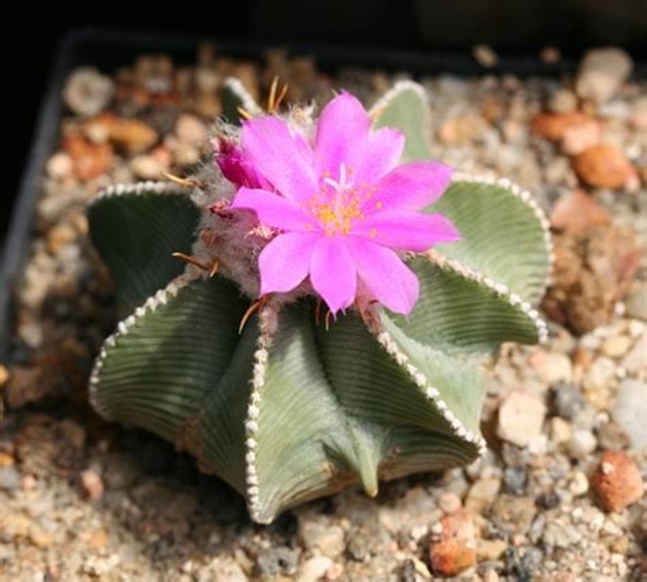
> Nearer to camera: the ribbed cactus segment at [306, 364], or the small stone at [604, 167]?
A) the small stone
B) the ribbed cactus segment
B)
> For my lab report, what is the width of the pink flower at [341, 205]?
1.0 inches
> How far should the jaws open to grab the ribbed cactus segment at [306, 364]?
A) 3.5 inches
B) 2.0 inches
B)
